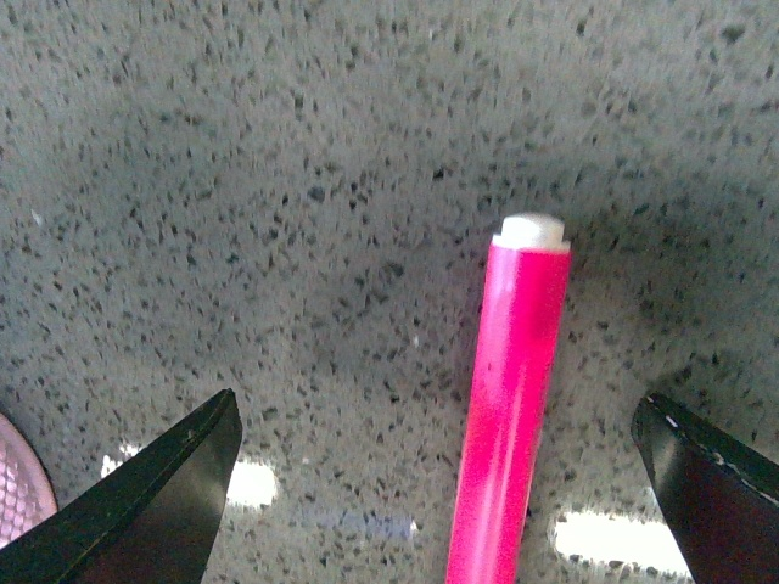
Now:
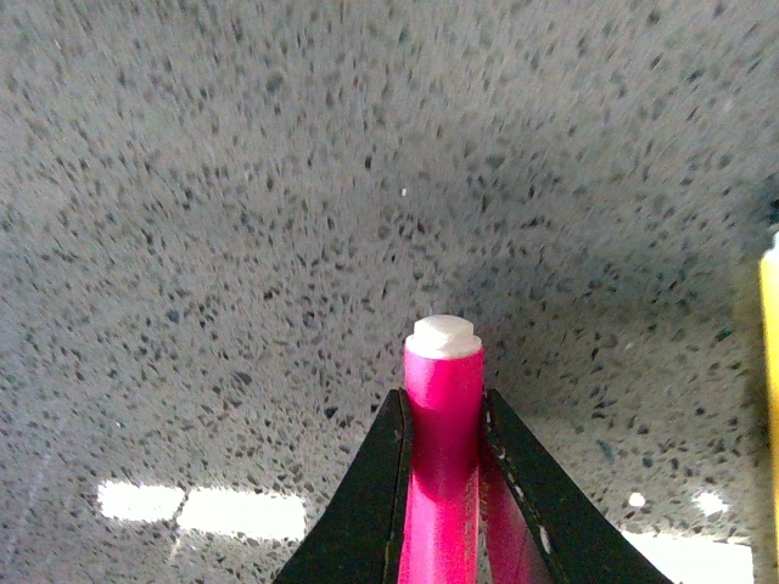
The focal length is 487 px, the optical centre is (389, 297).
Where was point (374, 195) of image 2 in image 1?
[587, 61]
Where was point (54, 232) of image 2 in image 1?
[179, 88]
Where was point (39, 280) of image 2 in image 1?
[154, 145]
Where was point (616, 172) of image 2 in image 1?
out of view
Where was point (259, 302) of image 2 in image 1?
[429, 181]
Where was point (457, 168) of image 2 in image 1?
[693, 34]
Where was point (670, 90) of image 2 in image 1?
out of view
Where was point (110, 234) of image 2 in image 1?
[251, 92]
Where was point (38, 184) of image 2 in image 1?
[166, 28]
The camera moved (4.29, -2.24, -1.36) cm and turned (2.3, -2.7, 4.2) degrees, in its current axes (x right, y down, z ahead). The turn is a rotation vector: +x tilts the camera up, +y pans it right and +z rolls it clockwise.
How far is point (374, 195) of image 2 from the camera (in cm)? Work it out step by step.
In image 1: (587, 61)
Lens distortion: small
Corrected for the turn = (587, 61) rotated by (-2.3, 2.7, -4.2) degrees = (593, 66)
Parallax in x = 593 − 374 = 219 px
Pixels from centre = 593 − 389 = 204 px
Depth = (focal length × move right − pixels from centre × move ahead) / parallax = (487 × 4.29 − 204 × (-1.36)) / 219 = (2089.23 − (-277.44)) / 219 = 2366.67 / 219 = 10.8 cm
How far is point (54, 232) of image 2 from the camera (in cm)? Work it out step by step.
In image 1: (179, 88)
Lens distortion: small
Corrected for the turn = (179, 88) rotated by (-2.3, 2.7, -4.2) degrees = (195, 129)
Parallax in x = 195 − 54 = 141 px
Pixels from centre = 195 − 389 = -194 px
Depth = (focal length × move right − pixels from centre × move ahead) / parallax = (487 × 4.29 − (-194) × (-1.36)) / 141 = (2089.23 − 263.84) / 141 = 1825.39 / 141 = 12.9 cm
